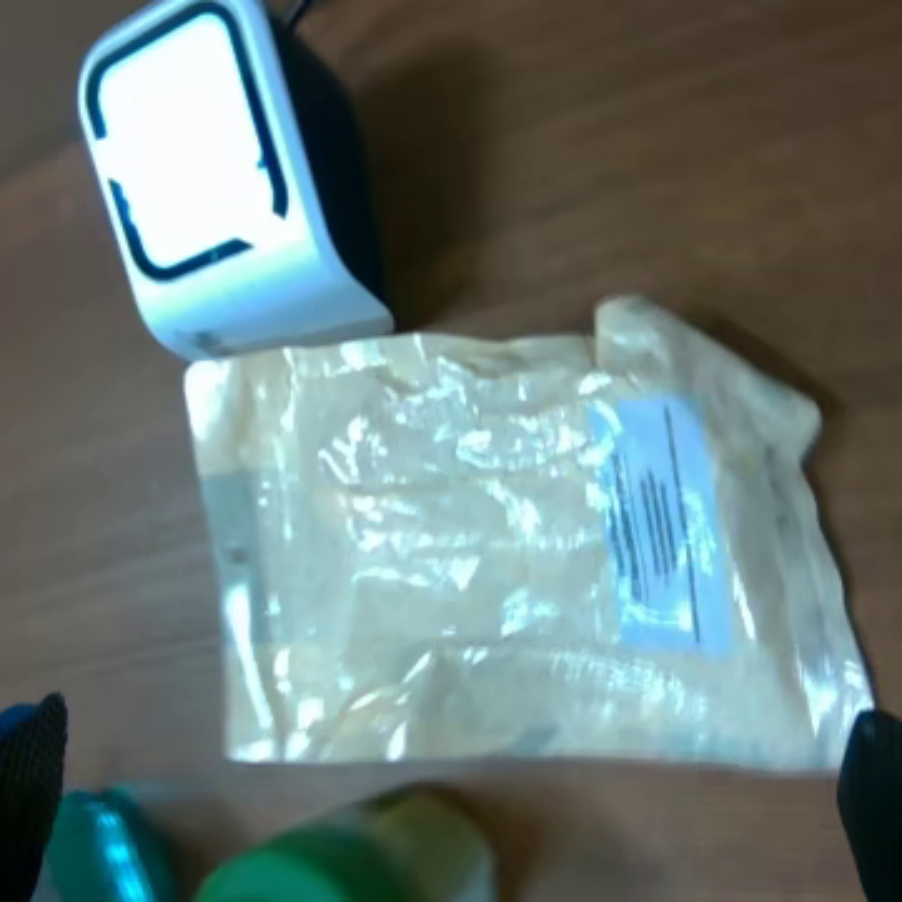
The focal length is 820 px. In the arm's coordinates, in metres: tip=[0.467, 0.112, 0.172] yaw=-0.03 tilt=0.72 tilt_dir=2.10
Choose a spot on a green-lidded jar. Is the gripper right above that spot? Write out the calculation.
Green-lidded jar: at (399, 850)
Spot straight below the gripper: (693, 647)
Offset right in the picture ≈ -0.078 m
Offset up in the picture ≈ -0.057 m
Picture right, in the arm's axes = (cos(yaw), sin(yaw)) = (cos(-0.03), sin(-0.03)) = (1.000, -0.030)
Picture up, in the arm's axes = (-sin(yaw), cos(yaw)) = (0.030, 1.000)
Move = offset right × picture right + offset up × picture up = -0.078 × (1.000, -0.030) + (-0.057) × (0.030, 1.000) = (-0.080, -0.055) m
Target = tip + move = (0.467, 0.112) + (-0.080, -0.055) = (0.387, 0.057) m
Length of the move = √((-0.080)² + (-0.055)²) = 0.097 m
Lined up (within 0.02 m)? 0.097 ≥ 0.02, so no
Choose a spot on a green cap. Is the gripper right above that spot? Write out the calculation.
Green cap: at (316, 865)
Spot straight below the gripper: (693, 647)
Offset right in the picture ≈ -0.086 m
Offset up in the picture ≈ -0.055 m
Picture right, in the arm's axes = (cos(yaw), sin(yaw)) = (cos(-0.03), sin(-0.03)) = (1.000, -0.030)
Picture up, in the arm's axes = (-sin(yaw), cos(yaw)) = (0.030, 1.000)
Move = offset right × picture right + offset up × picture up = -0.086 × (1.000, -0.030) + (-0.055) × (0.030, 1.000) = (-0.088, -0.052) m
Target = tip + move = (0.467, 0.112) + (-0.088, -0.052) = (0.379, 0.060) m
Length of the move = √((-0.088)² + (-0.052)²) = 0.102 m
Lined up (within 0.02 m)? 0.102 ≥ 0.02, so no
